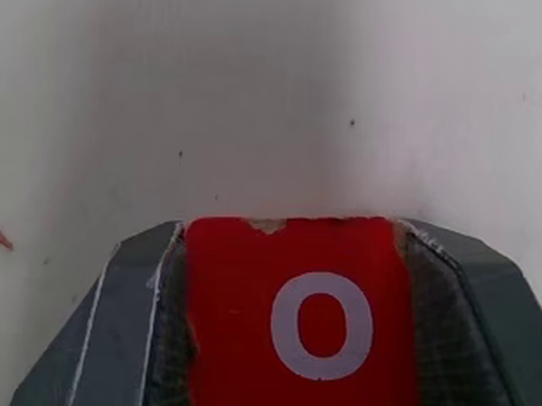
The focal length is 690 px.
closer one (the point at 94,54, the point at 105,351): the point at 105,351
depth to the point at 374,325: 93 mm
the point at 383,19 depth estimate: 118 mm
the point at 202,250 distance from viewpoint: 96 mm
measured distance the point at 374,325 to the point at 383,19: 54 mm
the point at 99,125 camera depth: 115 mm
